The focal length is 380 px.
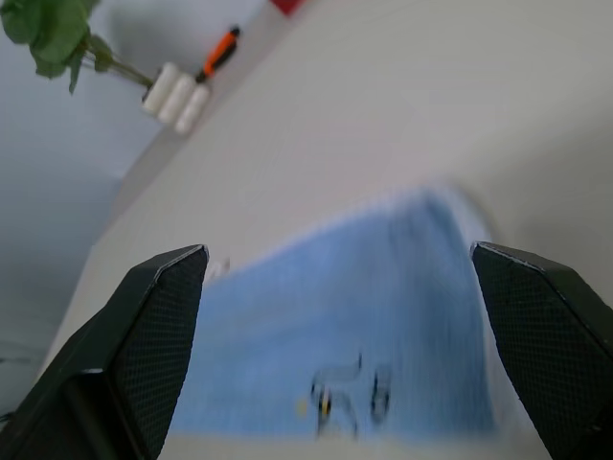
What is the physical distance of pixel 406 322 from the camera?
157mm

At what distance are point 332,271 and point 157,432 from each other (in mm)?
142

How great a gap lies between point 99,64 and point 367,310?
623 millimetres

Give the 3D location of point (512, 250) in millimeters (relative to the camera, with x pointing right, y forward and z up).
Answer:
(50, 90, -5)

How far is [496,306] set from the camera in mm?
90

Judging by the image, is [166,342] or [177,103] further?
[177,103]

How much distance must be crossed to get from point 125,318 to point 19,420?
0.018m

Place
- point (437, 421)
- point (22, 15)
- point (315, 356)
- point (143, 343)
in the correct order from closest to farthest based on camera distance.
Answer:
point (143, 343) < point (437, 421) < point (315, 356) < point (22, 15)

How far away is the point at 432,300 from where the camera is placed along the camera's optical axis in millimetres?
151

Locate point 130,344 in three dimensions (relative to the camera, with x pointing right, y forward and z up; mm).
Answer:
(-27, 60, -18)

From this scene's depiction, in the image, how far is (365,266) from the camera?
0.186 meters

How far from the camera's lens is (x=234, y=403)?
22.3 cm

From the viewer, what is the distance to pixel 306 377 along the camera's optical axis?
18.8 cm

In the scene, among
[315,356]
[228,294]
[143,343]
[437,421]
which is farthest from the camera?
[228,294]

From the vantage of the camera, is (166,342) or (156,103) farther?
(156,103)

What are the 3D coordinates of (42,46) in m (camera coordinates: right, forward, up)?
(-0.350, 0.505, 0.245)

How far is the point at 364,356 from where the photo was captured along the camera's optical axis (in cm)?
16.7

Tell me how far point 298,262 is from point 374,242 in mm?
57

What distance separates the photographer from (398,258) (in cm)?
17.2

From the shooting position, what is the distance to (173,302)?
7.7cm

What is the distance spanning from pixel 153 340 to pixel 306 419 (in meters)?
0.136

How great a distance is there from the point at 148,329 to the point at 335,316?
13.2 cm

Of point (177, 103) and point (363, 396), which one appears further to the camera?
point (177, 103)
